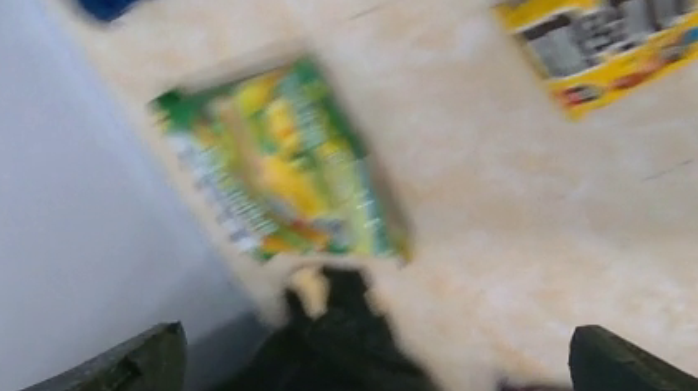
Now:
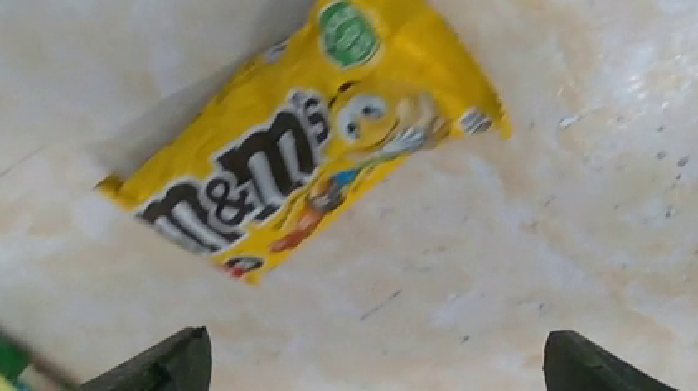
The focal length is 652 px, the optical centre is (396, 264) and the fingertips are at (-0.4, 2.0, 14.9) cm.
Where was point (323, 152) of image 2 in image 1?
out of view
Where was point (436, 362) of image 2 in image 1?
[696, 238]
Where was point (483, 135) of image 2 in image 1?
out of view
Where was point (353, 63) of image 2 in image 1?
out of view
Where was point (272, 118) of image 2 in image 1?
out of view
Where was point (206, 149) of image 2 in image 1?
out of view
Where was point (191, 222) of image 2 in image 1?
[565, 43]
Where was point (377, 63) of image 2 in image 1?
out of view
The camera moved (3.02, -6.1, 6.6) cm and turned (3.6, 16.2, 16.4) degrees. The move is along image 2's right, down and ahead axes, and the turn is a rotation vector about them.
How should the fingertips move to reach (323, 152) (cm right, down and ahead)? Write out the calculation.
In image 1: out of view, so can't triangulate
Estimated depth ≈ 17.4 cm
Right of the camera = (x - centre x) * depth / focal length = (323 - 396) * 17.4 / 652 = -1.9 cm
Down from the camera = (y - centre y) * depth / focal length = (152 - 264) * 17.4 / 652 = -3.0 cm
Offset = (right, down, depth) - fingertips = (-1.9, -3.0, 17.4) - (-0.4, 2.0, 14.9) = (-1.5, -5.0, 2.5) cm
Would closing now pinch that exact spot? no
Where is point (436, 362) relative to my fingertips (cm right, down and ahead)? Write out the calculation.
In image 1: (696, 238)
Lens distortion: small
Corrected for the turn = (696, 238) rotated by (-3.6, -16.2, -16.4) degrees = (483, 227)
Parallax in y = 227 - 362 = -135 px
Pixels from centre = 227 - 264 = -37 px
Depth = (focal length * move down - pixels from centre * move ahead) / parallax = (652 * (-6.1) - (-37) * 6.6) / (-135) = (-3977.2 - (-244.2)) / (-135) = -3733 / (-135) = 27.7 cm
Right of the camera = (x - centre x) * depth / focal length = (436 - 396) * 27.7 / 652 = 1.7 cm
Down from the camera = (y - centre y) * depth / focal length = (362 - 264) * 27.7 / 652 = 4.2 cm
Offset = (right, down, depth) - fingertips = (1.7, 4.2, 27.7) - (-0.4, 2.0, 14.9) = (2.1, 2.2, 12.8) cm
Would closing now pinch that exact spot? no
